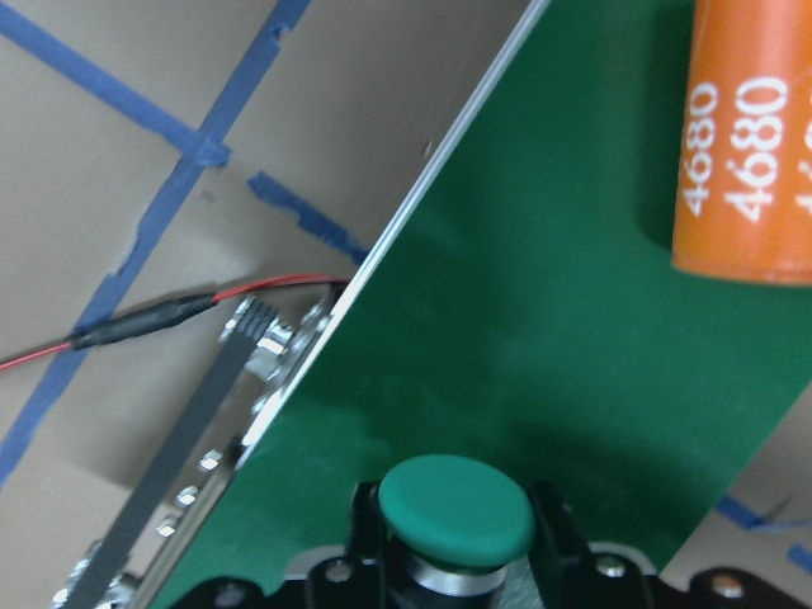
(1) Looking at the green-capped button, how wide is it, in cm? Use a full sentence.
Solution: Edge to edge, the green-capped button spans 3.7 centimeters.
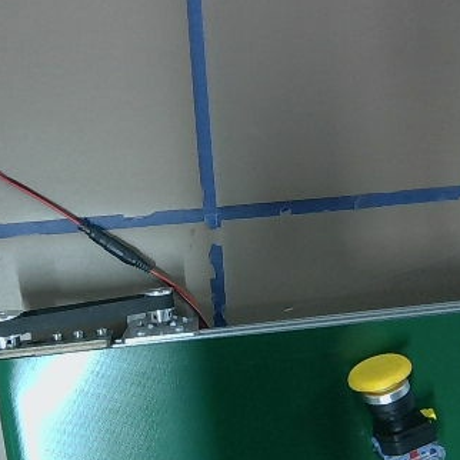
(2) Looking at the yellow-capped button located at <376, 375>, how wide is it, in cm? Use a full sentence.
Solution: Edge to edge, the yellow-capped button located at <376, 375> spans 2.5 centimeters.
